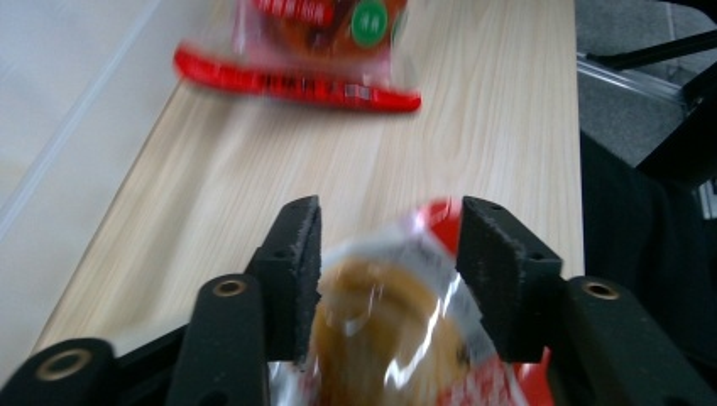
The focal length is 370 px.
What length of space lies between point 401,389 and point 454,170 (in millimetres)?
102

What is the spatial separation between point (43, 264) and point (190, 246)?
0.146 ft

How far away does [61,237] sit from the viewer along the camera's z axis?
0.408ft

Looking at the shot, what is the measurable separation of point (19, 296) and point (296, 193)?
97 mm

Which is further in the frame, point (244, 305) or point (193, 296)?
point (193, 296)

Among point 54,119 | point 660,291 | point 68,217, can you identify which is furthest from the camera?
point 660,291

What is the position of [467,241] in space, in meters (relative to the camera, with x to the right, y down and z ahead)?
(0.030, 0.010, 0.100)

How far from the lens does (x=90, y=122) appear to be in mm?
155

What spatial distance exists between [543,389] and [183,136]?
17.8cm

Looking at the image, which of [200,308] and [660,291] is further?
[660,291]

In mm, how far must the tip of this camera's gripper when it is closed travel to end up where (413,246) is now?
36

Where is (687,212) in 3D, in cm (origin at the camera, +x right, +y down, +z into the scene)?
(23.7, 0.6, 26.3)

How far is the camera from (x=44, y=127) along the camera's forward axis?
0.500ft

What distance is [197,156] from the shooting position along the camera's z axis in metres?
0.160

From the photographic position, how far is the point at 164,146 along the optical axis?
160 mm

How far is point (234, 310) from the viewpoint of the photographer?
0.203 ft

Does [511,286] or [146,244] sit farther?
[146,244]

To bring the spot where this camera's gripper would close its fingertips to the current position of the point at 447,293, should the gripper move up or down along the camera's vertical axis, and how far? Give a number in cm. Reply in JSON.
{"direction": "down", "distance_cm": 2.6}

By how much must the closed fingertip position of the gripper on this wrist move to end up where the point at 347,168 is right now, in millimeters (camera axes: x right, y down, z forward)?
(-15, -24, 55)

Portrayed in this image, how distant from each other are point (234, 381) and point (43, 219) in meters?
0.113

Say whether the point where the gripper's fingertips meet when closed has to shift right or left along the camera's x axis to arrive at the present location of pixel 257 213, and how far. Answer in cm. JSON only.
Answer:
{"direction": "left", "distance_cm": 5.2}

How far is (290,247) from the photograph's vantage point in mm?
77

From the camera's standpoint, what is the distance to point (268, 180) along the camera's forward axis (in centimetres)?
16.1

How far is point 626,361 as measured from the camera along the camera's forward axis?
5.2 cm

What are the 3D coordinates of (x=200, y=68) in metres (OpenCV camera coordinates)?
(-0.062, -0.053, 0.143)

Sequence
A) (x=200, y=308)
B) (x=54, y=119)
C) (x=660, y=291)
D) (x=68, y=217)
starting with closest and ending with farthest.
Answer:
(x=200, y=308)
(x=68, y=217)
(x=54, y=119)
(x=660, y=291)

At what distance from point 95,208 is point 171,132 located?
1.78 inches
